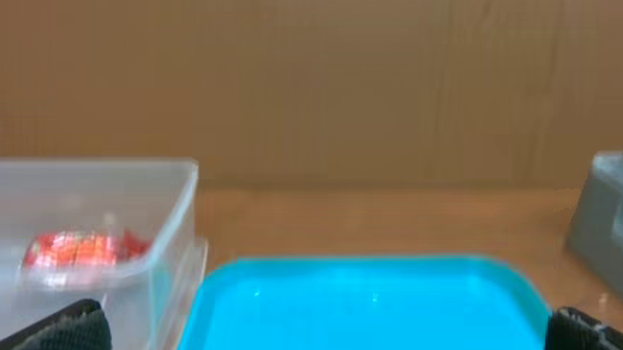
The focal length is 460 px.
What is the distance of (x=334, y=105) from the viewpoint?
0.605 meters

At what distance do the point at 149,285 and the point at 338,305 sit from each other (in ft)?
0.571

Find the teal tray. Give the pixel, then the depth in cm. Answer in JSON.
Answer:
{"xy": [356, 330], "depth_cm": 38.1}

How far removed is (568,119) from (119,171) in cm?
57.1

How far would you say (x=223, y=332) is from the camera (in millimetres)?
379

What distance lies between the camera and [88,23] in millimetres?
563

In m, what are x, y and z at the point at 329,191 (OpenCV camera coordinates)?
(0.026, 0.022, 0.642)

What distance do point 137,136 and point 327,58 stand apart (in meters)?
0.272

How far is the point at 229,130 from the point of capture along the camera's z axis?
0.617 metres

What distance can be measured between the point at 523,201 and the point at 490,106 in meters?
0.138

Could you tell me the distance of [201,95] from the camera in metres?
0.599

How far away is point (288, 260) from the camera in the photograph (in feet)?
1.476

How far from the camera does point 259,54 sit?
579mm

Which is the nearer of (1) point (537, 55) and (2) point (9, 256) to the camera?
(2) point (9, 256)

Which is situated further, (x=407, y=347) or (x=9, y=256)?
(x=9, y=256)

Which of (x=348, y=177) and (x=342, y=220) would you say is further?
(x=348, y=177)

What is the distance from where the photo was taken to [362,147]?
0.628 meters

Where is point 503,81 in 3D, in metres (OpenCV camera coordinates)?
(0.255, -0.125, 0.595)
